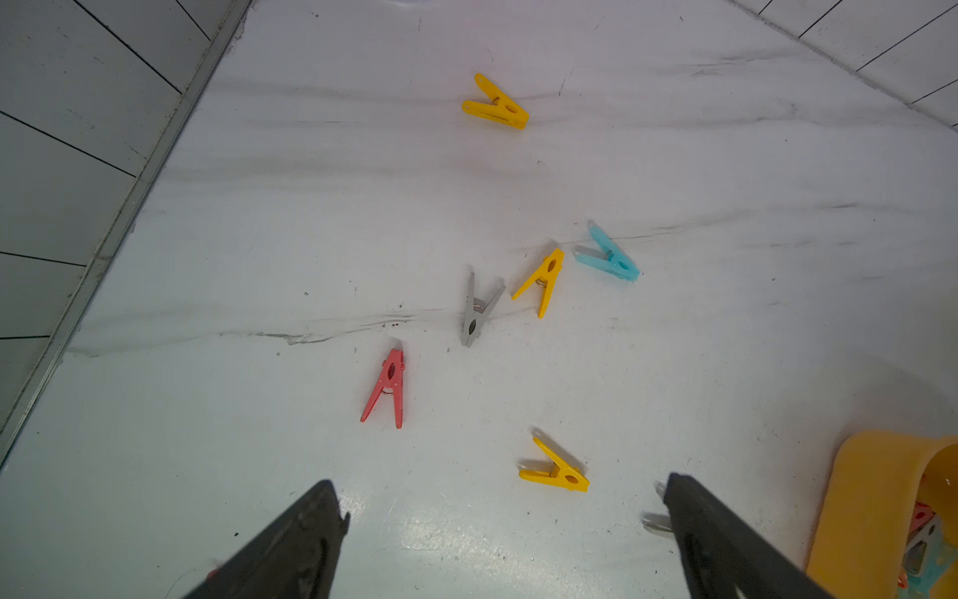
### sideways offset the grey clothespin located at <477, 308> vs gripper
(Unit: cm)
1.2 cm to the left

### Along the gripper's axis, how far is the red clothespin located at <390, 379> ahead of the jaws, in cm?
about 14.1 cm

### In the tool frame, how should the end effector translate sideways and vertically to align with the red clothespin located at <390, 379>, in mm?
77 mm to the left, 78 mm down

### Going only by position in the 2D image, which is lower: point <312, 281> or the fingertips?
the fingertips

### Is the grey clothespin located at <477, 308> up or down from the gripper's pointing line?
down

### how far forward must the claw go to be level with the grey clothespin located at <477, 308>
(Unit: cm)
about 18.1 cm

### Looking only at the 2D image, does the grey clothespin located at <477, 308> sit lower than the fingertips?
no

